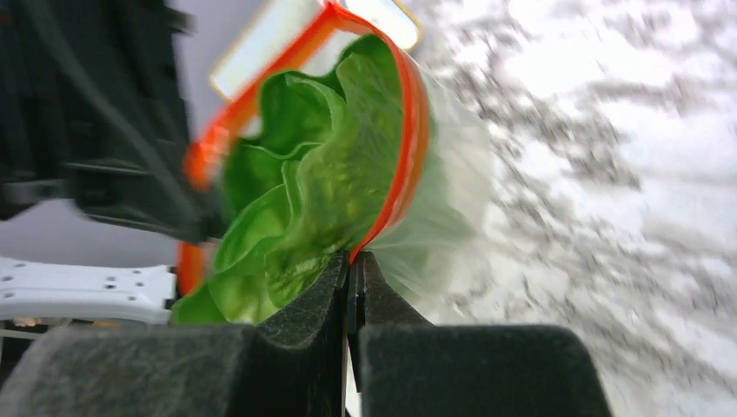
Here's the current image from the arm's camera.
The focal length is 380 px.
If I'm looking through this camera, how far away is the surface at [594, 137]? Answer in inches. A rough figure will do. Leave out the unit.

15

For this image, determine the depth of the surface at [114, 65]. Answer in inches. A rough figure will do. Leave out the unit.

6

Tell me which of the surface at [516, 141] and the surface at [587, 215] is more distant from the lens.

surface at [516, 141]

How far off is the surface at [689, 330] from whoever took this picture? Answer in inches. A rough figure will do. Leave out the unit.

11

